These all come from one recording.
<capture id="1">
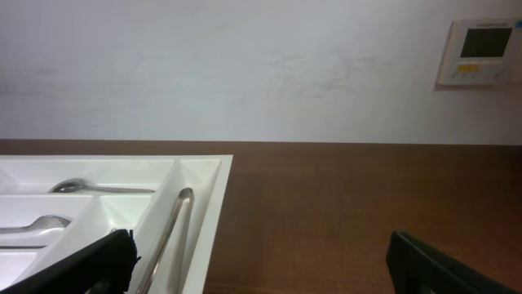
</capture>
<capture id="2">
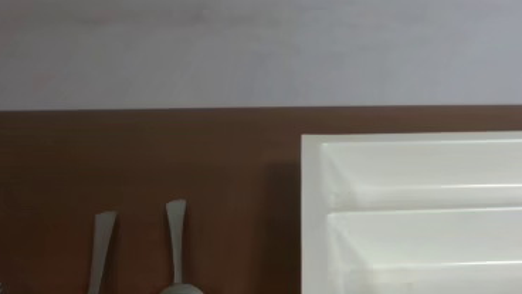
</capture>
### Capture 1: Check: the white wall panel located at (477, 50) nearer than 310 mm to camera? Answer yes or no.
No

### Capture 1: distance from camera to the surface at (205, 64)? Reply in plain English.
584 mm.

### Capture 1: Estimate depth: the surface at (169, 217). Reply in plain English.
That's 381 mm.

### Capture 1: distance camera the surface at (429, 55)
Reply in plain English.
Depth: 533 mm.

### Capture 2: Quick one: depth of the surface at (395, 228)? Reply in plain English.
Close to 331 mm.

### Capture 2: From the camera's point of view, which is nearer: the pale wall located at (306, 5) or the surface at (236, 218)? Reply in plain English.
The surface at (236, 218) sits closer.

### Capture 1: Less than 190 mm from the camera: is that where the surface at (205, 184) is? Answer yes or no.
No

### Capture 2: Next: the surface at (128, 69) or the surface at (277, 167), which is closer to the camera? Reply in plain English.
That's the surface at (277, 167).

